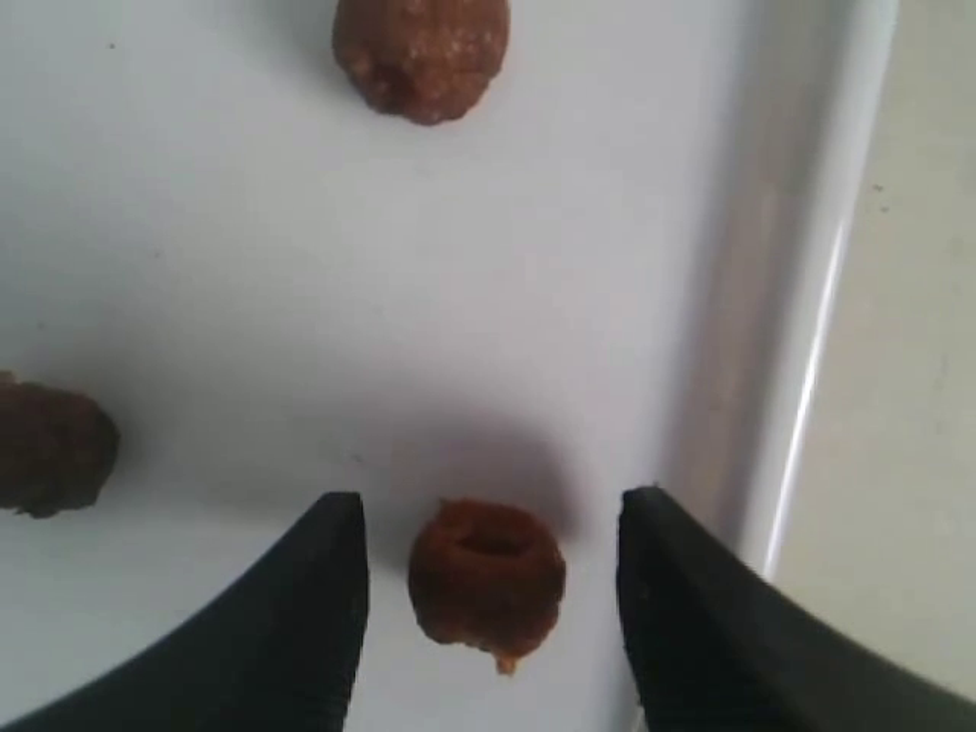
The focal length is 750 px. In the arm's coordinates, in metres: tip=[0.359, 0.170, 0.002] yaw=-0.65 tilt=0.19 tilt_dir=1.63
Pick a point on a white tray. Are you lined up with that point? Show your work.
White tray: pixel (551, 304)
Going straight down, the gripper lands at: (497, 538)
Error right in the image ~ 0.006 m
Error up in the image ~ 0.036 m
Image right, in the arm's axes = (cos(yaw), sin(yaw)) = (cos(-0.65), sin(-0.65)) = (0.796, -0.605)
Image up, in the arm's axes = (-sin(yaw), cos(yaw)) = (0.605, 0.796)
Move = error right * image right + error up * image up = 0.006 * (0.796, -0.605) + 0.036 * (0.605, 0.796) = (0.027, 0.025) m
Target = tip + move = (0.359, 0.170) + (0.027, 0.025) = (0.386, 0.195) m
Distance to move = sqrt(0.027**2 + 0.025**2) = 0.037 m
Lined up (within 0.02 m)? 0.037 >= 0.02, so no
